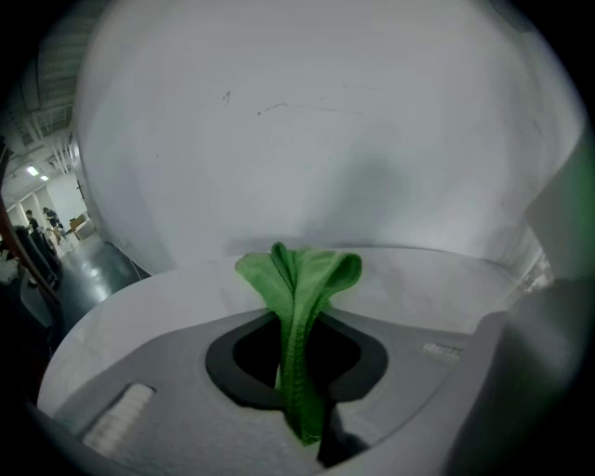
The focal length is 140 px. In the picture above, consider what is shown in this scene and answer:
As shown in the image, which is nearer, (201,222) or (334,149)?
(334,149)

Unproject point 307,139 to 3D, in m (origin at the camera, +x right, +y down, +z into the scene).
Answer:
(0.015, -0.129, 0.165)

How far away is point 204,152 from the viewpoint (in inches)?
8.14

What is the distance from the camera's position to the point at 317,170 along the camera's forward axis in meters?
0.18

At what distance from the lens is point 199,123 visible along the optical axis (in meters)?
0.18

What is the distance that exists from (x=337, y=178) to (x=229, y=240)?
25.8 cm

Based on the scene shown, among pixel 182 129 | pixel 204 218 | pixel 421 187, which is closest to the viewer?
pixel 421 187

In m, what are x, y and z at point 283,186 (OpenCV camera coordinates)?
(-0.019, -0.077, 0.209)

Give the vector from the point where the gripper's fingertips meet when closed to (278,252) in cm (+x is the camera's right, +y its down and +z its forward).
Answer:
(-2.3, -4.0, 0.8)

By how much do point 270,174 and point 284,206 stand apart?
57 mm

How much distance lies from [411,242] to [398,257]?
6.4cm

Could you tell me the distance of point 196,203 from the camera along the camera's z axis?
0.27 m

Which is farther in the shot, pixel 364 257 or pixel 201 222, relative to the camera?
pixel 201 222

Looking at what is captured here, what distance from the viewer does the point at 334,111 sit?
0.14 meters

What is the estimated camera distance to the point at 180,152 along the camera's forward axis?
0.21 m

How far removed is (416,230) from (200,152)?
397 mm

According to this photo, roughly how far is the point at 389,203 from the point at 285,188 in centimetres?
15.5

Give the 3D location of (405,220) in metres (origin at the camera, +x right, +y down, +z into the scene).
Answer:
(0.169, -0.024, 0.184)

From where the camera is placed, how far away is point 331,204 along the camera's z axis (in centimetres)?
20.5

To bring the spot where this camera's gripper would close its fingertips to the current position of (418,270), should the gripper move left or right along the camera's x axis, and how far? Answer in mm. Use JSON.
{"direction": "right", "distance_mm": 151}

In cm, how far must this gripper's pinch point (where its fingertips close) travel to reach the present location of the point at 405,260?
15.0

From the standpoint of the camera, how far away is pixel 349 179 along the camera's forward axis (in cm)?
17.9

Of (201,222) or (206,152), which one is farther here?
(201,222)

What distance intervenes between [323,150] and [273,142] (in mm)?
72

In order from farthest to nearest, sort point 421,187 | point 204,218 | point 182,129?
point 204,218 > point 182,129 > point 421,187

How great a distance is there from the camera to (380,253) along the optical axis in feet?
0.57
